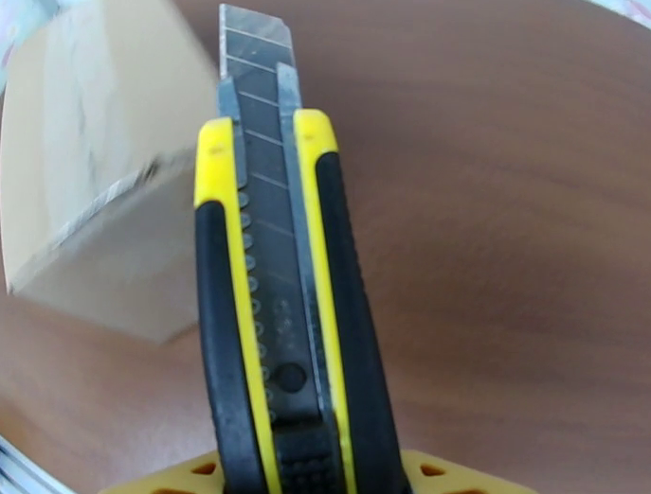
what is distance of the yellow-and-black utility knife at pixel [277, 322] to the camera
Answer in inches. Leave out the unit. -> 3
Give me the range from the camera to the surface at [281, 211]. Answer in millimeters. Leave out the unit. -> 74
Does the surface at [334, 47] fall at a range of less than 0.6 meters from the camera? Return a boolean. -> true
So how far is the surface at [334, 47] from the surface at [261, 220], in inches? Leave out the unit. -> 14
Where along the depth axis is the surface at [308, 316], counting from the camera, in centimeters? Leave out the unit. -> 7
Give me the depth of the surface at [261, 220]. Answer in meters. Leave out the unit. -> 0.07
